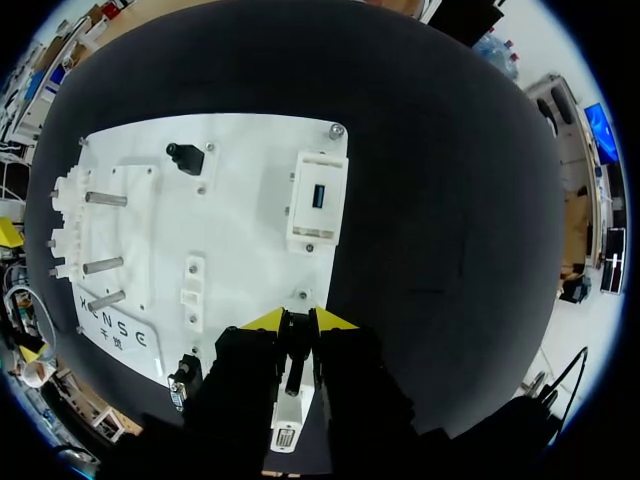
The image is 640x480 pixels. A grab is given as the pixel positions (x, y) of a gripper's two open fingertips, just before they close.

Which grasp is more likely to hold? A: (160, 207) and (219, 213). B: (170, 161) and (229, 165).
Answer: B

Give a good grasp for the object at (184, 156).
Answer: [[194, 211], [203, 122]]

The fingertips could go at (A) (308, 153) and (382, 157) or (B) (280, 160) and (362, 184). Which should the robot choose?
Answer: B

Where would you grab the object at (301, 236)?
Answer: [[274, 195], [357, 206]]

